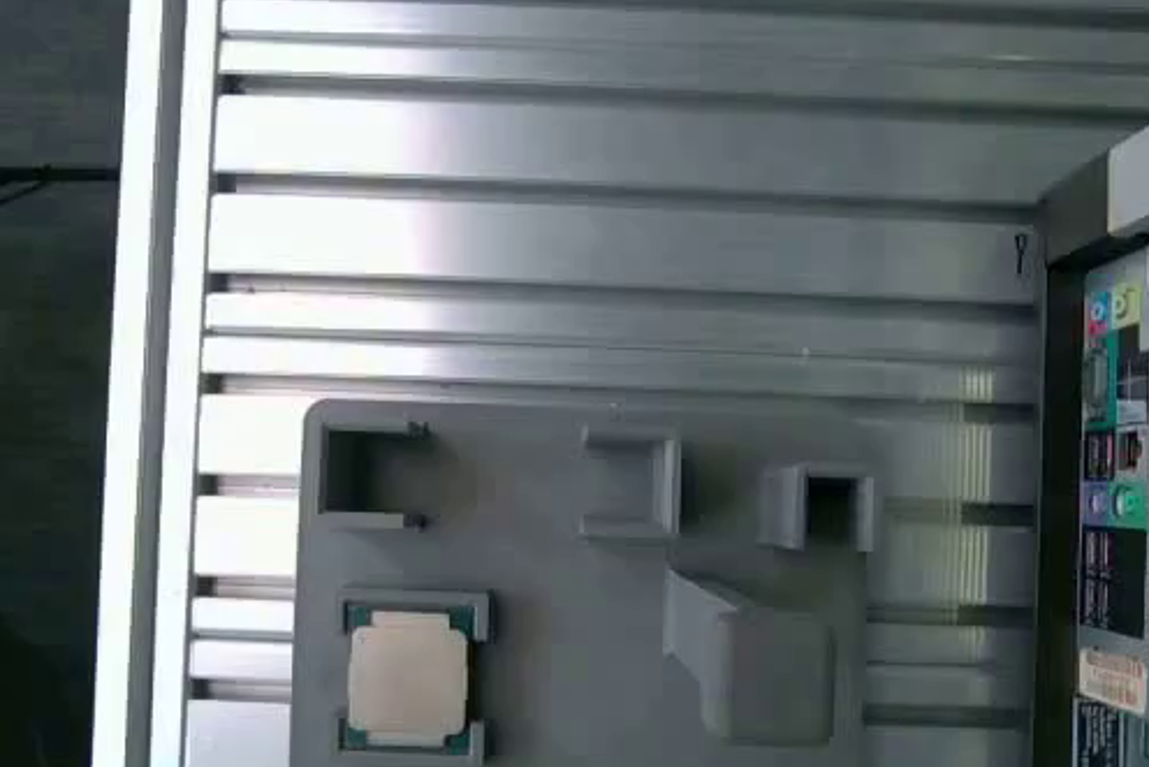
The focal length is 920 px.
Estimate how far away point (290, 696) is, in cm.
36.0
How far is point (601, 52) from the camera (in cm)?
36.5
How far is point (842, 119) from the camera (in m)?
0.36
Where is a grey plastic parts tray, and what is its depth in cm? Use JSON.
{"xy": [626, 587], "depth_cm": 35.2}
